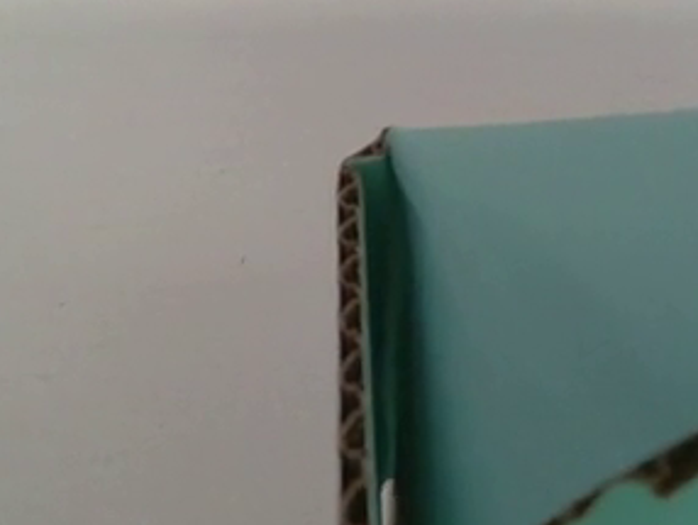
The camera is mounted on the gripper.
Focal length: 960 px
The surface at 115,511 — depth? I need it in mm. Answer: The camera is 169mm from the surface at 115,511.
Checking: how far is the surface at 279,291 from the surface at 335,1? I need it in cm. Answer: My estimate is 7.7cm.
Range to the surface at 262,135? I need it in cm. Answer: Estimated at 21.1cm.
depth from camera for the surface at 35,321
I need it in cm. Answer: Maybe 18.2cm.
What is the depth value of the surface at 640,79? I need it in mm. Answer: It's 242mm away.
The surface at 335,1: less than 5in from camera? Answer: No
